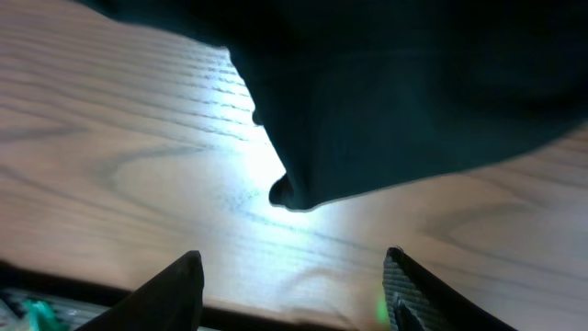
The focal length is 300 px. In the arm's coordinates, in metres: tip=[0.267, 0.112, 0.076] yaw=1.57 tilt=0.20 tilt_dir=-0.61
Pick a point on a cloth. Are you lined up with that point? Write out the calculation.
Cloth: pixel (409, 90)
Where the gripper would land: (310, 137)
Offset right in the picture ≈ 0.048 m
Offset up in the picture ≈ 0.029 m
Picture right, in the arm's axes = (cos(yaw), sin(yaw)) = (cos(1.57), sin(1.57)) = (0.001, 1.000)
Picture up, in the arm's axes = (-sin(yaw), cos(yaw)) = (-1.000, 0.001)
Move = offset right × picture right + offset up × picture up = 0.048 × (0.001, 1.000) + 0.029 × (-1.000, 0.001) = (-0.029, 0.048) m
New position = tip + move = (0.267, 0.112) + (-0.029, 0.048) = (0.238, 0.160) m
Length of the move = √((-0.029)² + 0.048²) = 0.056 m
Lined up (within 0.02 m)? 0.056 ≥ 0.02, so no
